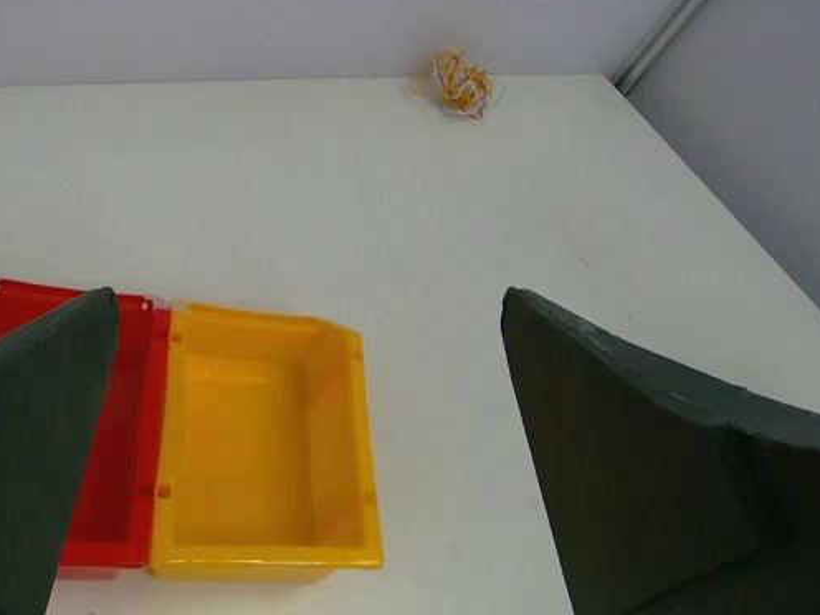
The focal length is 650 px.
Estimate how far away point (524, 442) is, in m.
0.496
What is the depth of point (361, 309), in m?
0.527
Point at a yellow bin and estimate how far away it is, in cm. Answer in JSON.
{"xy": [265, 478], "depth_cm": 41.8}
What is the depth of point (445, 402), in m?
0.496
